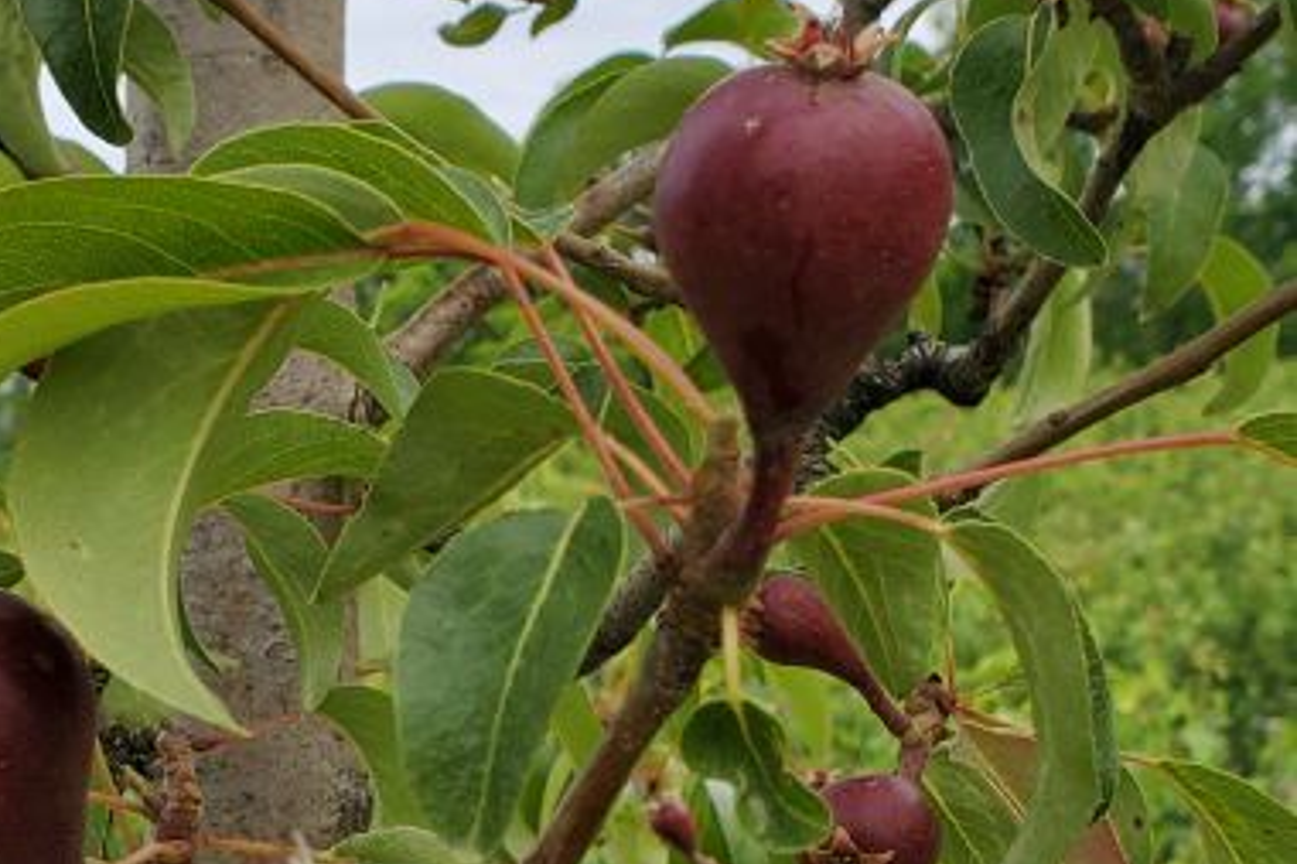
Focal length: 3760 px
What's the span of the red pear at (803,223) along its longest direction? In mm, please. It's 38 millimeters long.
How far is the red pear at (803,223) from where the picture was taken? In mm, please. Its depth is about 347 millimeters.
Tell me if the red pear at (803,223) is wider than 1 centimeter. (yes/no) Yes
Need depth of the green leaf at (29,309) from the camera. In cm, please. Depth: 37 centimeters.
